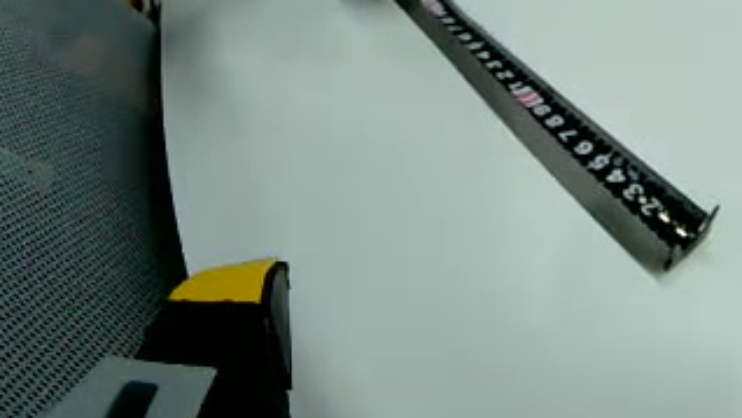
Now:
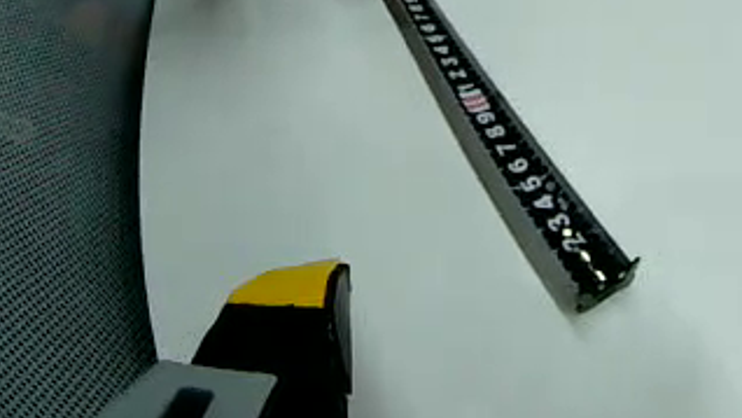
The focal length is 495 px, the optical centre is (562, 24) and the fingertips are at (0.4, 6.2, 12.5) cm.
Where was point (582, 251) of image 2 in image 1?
[660, 213]
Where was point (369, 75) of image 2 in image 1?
[405, 83]
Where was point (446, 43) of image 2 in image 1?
[486, 48]
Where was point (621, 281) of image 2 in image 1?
[701, 233]
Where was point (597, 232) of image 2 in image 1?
[671, 194]
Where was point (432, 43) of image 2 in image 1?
[473, 49]
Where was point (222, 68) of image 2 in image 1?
[249, 91]
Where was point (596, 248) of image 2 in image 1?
[673, 208]
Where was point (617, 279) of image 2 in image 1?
[697, 232]
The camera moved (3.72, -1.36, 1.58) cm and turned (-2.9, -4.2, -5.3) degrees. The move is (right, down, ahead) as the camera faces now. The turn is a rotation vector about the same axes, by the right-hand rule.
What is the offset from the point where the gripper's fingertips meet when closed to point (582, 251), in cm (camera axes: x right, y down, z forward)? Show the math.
Match in image 1: (660, 213)
Lens distortion: significant, but it mostly cancels in the depth
Corrected for the turn = (660, 213) rotated by (2.9, 4.2, 5.3) degrees = (679, 197)
Shift in x = 679 − 582 = 97 px
Pixels from centre = 679 − 562 = 117 px
Depth = (focal length × move right − pixels from centre × move ahead) ÷ shift = (495 × 3.72 − 117 × 1.58) ÷ 97 = (1841.4 − 184.86) ÷ 97 = 1656.54 ÷ 97 = 17.1 cm
Right of the camera ≈ 0.7 cm
Down from the camera ≈ 8.4 cm
From the fingertips = (right, down, depth) − fingertips = (0.7, 8.4, 17.1) − (0.4, 6.2, 12.5) = (0.3, 2.2, 4.6) cm
Between the fingers? no
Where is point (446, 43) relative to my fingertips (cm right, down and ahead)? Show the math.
Match in image 1: (486, 48)
Lens distortion: small
Corrected for the turn = (486, 48) rotated by (2.9, 4.2, 5.3) degrees = (522, 17)
Shift in x = 522 − 446 = 76 px
Pixels from centre = 522 − 562 = -40 px
Depth = (focal length × move right − pixels from centre × move ahead) ÷ shift = (495 × 3.72 − (-40) × 1.58) ÷ 76 = (1841.4 − (-63.2)) ÷ 76 = 1904.6 ÷ 76 = 25.1 cm
Right of the camera = (x − centre x) × depth ÷ focal length = (446 − 562) × 25.1 ÷ 495 = -5.9 cm
Down from the camera = (y − centre y) × depth ÷ focal length = (43 − 24) × 25.1 ÷ 495 = 1.0 cm
From the fingertips = (right, down, depth) − fingertips = (-5.9, 1.0, 25.1) − (0.4, 6.2, 12.5) = (-6.3, -5.2, 12.6) cm
Between the fingers? no
